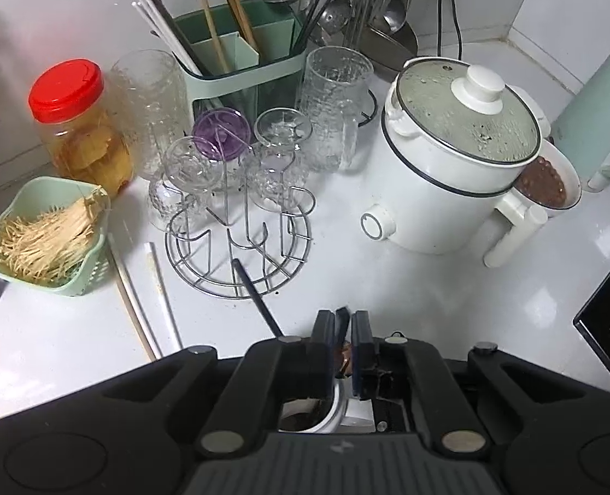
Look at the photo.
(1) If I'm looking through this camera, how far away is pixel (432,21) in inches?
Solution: Approx. 26.8 inches.
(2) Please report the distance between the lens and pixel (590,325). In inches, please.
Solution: Approx. 17.9 inches.
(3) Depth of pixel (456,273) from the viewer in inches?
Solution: Approx. 19.4 inches.
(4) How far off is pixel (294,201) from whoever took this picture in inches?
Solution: Approx. 20.3 inches.
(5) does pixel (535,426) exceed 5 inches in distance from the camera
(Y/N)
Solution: N.
